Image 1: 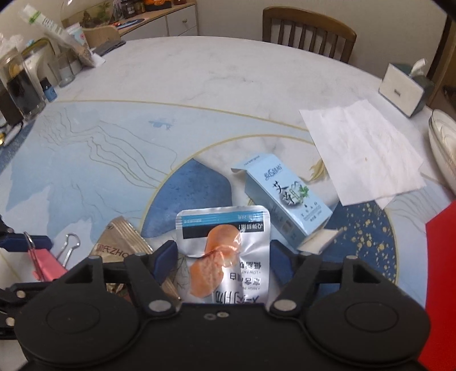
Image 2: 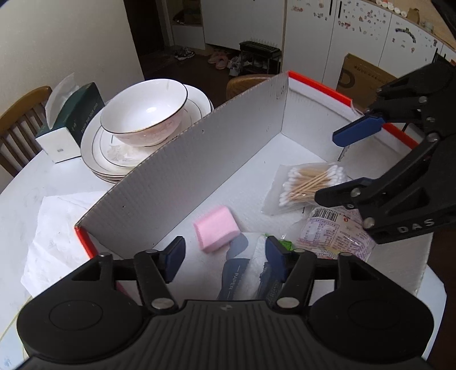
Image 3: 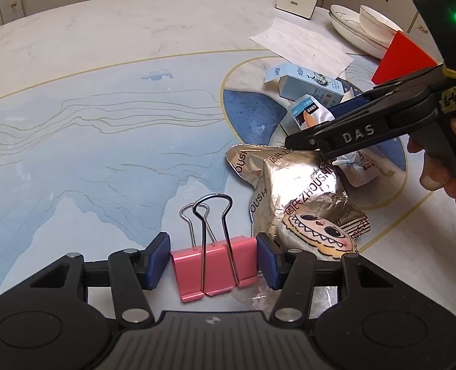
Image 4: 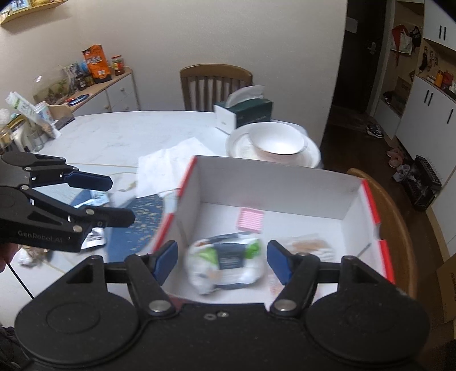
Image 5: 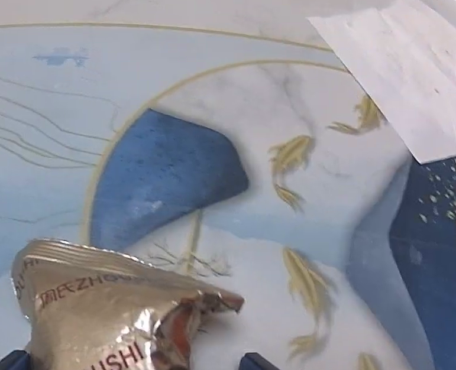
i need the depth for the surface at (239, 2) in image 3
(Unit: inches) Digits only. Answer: 18.5
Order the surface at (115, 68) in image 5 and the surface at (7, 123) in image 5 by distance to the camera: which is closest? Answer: surface at (7, 123) in image 5
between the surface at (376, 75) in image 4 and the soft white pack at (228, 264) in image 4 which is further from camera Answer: surface at (376, 75) in image 4
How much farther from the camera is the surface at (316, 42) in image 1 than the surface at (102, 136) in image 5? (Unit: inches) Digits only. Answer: 21.5
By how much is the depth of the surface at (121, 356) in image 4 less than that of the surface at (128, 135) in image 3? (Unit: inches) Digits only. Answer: 7.1
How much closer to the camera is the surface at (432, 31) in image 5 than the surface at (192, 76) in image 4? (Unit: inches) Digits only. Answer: 31.1
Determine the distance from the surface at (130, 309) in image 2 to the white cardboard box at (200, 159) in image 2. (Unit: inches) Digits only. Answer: 6.5
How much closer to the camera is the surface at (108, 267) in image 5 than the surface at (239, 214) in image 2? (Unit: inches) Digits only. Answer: 4.2
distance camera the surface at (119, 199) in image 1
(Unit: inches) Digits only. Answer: 7.6
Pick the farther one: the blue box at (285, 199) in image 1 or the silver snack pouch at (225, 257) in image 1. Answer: blue box
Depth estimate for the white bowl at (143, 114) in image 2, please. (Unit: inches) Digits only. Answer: 10.5
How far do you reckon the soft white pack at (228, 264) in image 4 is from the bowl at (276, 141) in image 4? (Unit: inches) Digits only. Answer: 10.8
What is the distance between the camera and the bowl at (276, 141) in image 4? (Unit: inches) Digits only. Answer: 16.8
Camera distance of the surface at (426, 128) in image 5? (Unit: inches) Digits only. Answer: 10.4
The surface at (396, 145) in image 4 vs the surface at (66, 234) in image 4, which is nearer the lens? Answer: surface at (66, 234) in image 4
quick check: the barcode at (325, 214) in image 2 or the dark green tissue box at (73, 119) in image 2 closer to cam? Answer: barcode
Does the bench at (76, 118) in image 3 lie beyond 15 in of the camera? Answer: nope
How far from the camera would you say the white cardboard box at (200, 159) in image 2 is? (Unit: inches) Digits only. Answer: 8.1
